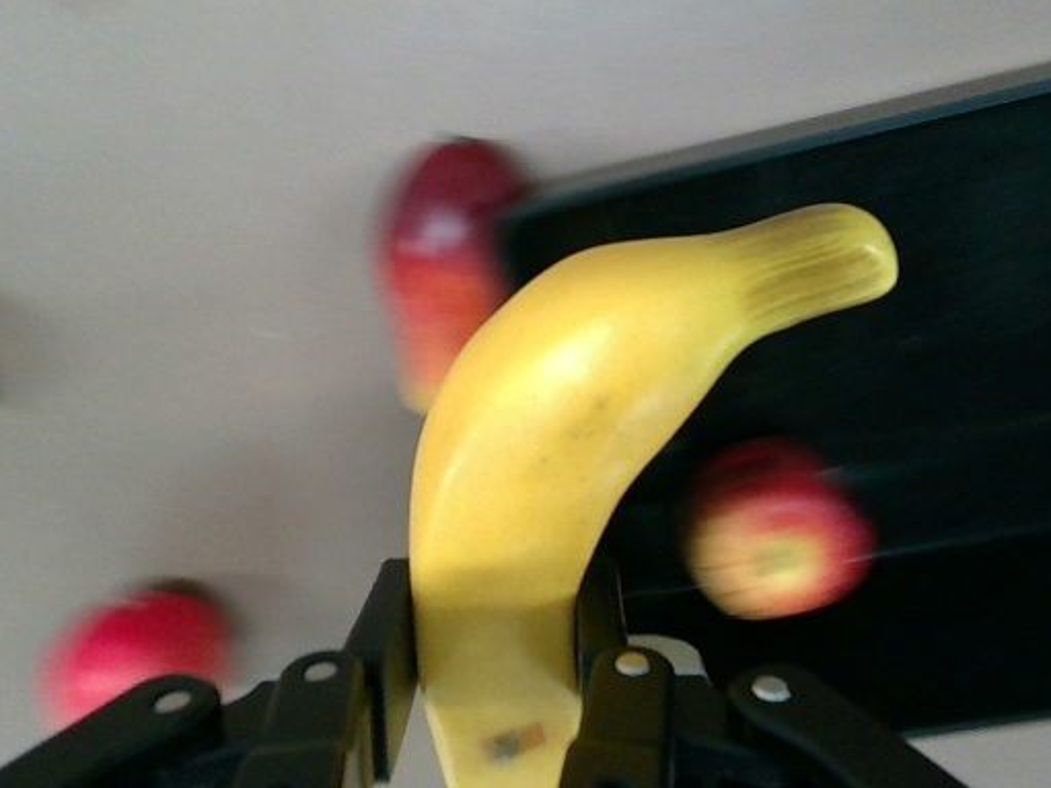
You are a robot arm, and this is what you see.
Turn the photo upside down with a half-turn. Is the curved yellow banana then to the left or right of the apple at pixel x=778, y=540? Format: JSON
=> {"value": "right"}
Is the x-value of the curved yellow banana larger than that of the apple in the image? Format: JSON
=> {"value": "no"}
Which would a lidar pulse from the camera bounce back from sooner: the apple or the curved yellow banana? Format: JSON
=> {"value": "the curved yellow banana"}
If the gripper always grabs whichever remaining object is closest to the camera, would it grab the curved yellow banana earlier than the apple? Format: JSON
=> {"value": "yes"}
